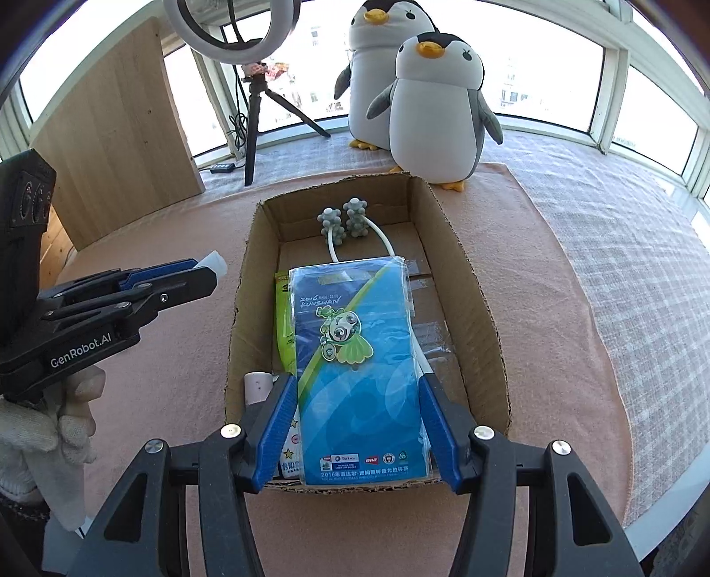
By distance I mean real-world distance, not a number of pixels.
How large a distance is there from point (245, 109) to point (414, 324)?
20.36 inches

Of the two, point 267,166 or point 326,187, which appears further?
point 267,166

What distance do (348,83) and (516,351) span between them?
1.591ft

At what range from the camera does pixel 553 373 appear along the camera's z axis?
189 millimetres

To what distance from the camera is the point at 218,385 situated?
228 millimetres

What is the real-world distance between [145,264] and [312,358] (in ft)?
1.35

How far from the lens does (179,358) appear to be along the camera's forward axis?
9.79 inches

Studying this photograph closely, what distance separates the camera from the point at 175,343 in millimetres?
259

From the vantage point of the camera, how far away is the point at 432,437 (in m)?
0.09

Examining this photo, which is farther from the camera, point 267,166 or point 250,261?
point 267,166

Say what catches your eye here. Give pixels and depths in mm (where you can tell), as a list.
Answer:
- wooden panel (110, 147)
- box (476, 319): 176 mm
- green mascot (357, 355): 122 mm

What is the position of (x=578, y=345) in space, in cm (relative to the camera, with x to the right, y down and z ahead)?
(21.3, 3.6, 19.7)

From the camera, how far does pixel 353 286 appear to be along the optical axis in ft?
0.44

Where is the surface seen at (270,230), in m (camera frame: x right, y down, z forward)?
(-0.093, -0.083, 0.276)

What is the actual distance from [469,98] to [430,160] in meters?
0.10

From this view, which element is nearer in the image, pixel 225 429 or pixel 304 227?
pixel 225 429

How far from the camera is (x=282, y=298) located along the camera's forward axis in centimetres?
23.6

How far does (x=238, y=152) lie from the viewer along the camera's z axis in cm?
47.0
